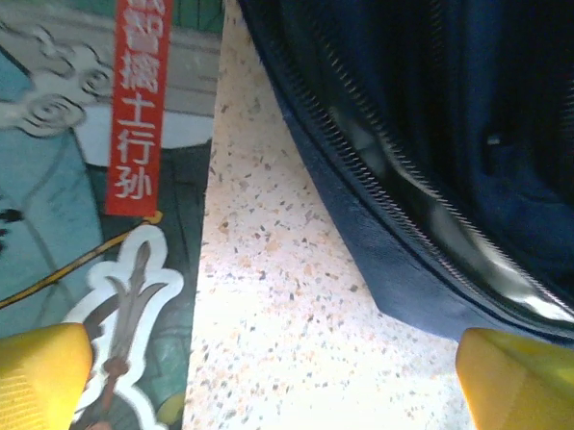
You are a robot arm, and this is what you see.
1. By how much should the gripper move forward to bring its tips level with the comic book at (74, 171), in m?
Around 0.022 m forward.
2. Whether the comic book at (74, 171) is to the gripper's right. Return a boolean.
false
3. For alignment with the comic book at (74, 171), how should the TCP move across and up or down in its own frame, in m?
It's 0.051 m left and 0.038 m up in the gripper's frame.
